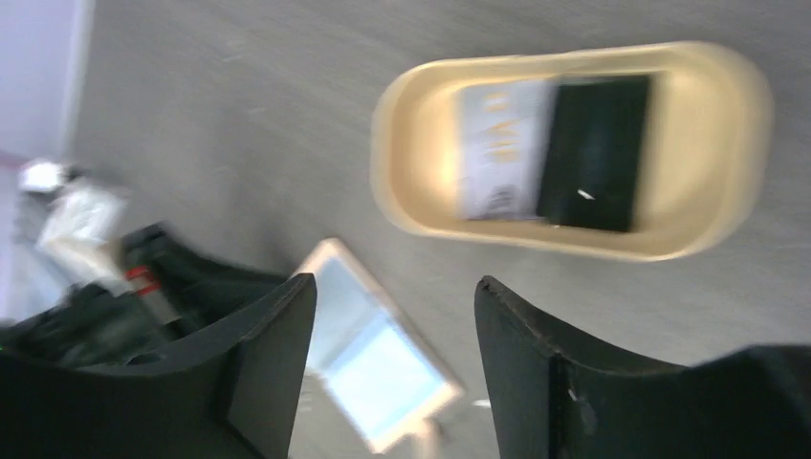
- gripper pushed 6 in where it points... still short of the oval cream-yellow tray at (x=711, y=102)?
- no
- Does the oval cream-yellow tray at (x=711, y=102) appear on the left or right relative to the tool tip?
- right
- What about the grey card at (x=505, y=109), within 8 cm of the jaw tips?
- no
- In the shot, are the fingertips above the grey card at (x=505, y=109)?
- no
